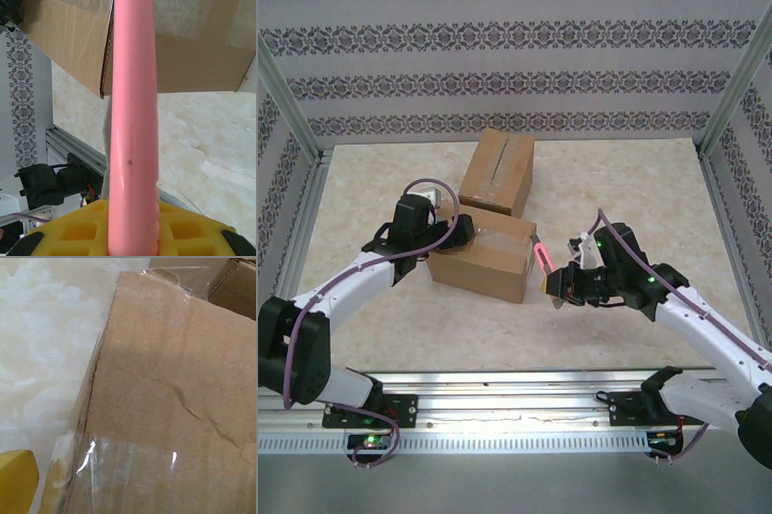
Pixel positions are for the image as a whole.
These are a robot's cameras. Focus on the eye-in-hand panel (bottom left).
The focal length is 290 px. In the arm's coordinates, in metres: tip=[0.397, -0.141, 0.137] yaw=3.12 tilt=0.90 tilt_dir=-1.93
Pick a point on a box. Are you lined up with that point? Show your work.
Box: at (234, 403)
Where the gripper would land, going straight down: (173, 466)
Offset right in the image: about 0.013 m
Offset up in the image: about 0.019 m
Image right, in the arm's axes = (cos(yaw), sin(yaw)) = (cos(3.12), sin(3.12)) = (-1.000, 0.022)
Image up, in the arm's axes = (-sin(yaw), cos(yaw)) = (-0.022, -1.000)
Move = offset right * image right + offset up * image up = 0.013 * (-1.000, 0.022) + 0.019 * (-0.022, -1.000) = (-0.013, -0.019) m
New position = tip + move = (0.397, -0.141) + (-0.013, -0.019) = (0.384, -0.160) m
Length of the move = sqrt((-0.013)^2 + (-0.019)^2) = 0.023 m
Lined up (within 0.02 m)? 0.023 >= 0.02, so no
